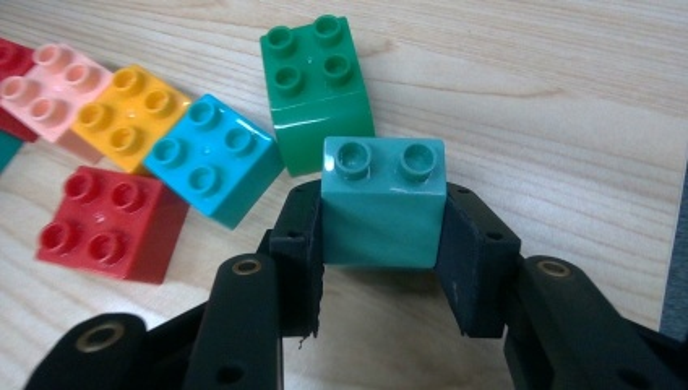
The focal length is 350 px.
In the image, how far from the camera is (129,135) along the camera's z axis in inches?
4.64

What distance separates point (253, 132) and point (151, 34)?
88 mm

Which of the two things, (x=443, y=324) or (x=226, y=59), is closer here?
(x=443, y=324)

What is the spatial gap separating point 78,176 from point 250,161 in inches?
2.17

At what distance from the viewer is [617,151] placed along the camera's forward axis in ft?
0.384

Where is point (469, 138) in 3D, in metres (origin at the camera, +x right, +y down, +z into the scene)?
(0.044, -0.019, 0.124)

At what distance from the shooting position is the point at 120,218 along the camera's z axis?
0.107 meters

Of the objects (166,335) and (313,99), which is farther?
(313,99)

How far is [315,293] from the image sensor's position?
0.075 m

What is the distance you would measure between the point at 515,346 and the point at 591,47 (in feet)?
0.395

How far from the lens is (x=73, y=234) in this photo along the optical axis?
10.4 centimetres

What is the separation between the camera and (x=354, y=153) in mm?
80

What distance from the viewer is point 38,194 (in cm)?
13.5

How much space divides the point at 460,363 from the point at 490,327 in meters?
0.035

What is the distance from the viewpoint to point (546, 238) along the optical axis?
0.111 meters

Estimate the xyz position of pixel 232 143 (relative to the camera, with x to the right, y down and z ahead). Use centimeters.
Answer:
(-3.5, -1.6, 11.1)

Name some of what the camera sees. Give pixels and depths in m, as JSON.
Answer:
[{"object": "small teal brick", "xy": [385, 199], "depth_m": 0.079}, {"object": "red brick", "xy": [109, 221], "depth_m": 0.107}, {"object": "light blue brick", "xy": [211, 158], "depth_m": 0.111}, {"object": "pink brick", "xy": [52, 85], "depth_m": 0.126}, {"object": "wooden table", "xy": [570, 106], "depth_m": 0.124}, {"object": "orange brick", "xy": [130, 114], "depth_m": 0.119}]

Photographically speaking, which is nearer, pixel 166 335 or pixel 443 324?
pixel 166 335
